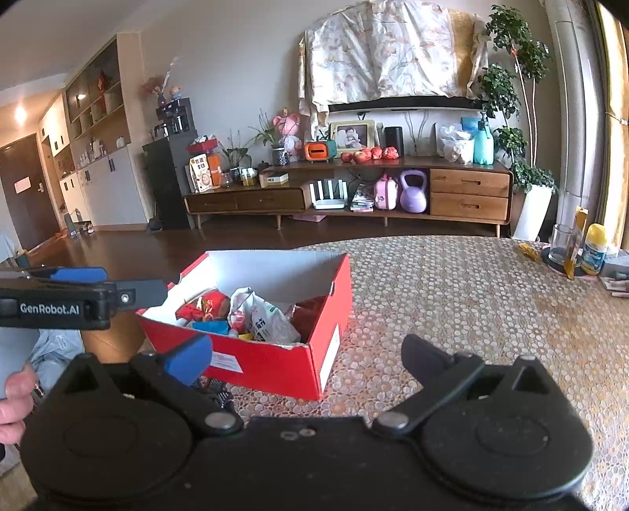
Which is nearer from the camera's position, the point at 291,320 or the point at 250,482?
the point at 250,482

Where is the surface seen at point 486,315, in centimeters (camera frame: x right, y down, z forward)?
(30.4, 8.2, 42.9)

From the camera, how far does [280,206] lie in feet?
6.89

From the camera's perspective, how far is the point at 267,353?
31.3 centimetres

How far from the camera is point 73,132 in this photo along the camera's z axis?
9.548ft

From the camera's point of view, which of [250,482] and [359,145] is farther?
[359,145]

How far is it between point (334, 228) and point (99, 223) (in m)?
3.46

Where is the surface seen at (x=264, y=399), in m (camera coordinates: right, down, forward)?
(-0.058, 0.176, 0.361)

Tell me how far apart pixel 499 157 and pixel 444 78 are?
2.034 ft

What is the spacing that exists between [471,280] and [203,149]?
8.064 ft

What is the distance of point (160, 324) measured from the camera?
361 millimetres

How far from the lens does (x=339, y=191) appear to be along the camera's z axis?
2071 mm

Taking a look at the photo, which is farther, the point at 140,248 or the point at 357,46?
the point at 140,248

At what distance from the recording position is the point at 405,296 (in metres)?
0.52

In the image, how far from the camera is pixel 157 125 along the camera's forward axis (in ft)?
7.89

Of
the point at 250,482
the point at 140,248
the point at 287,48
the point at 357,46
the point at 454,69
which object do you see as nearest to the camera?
the point at 250,482

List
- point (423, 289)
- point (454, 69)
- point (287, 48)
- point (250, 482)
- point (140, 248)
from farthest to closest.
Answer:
point (140, 248), point (287, 48), point (454, 69), point (423, 289), point (250, 482)

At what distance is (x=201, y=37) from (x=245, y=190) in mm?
1592

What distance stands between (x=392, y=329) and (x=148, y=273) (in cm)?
199.6

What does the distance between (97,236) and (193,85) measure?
244.6 cm

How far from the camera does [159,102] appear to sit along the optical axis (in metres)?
2.26

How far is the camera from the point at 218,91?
214.3 centimetres

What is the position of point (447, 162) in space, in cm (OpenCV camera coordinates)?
(85.9, -64.8, 157.9)
